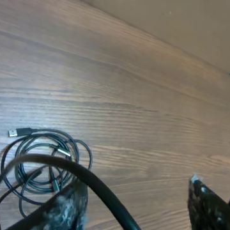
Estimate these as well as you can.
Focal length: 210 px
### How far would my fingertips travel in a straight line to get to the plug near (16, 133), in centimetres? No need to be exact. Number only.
38

